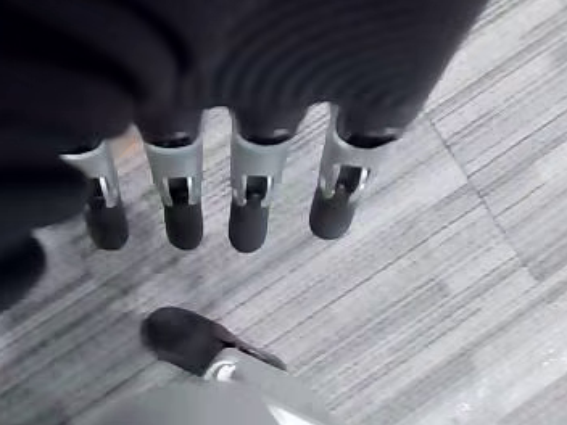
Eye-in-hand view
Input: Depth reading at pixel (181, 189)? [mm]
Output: 222
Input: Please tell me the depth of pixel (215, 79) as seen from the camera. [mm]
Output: 73
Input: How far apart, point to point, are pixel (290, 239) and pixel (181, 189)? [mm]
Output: 395
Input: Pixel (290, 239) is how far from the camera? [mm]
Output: 611
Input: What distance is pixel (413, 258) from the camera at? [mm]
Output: 638
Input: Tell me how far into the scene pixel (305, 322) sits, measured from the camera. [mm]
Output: 598
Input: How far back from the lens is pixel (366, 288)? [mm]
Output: 621
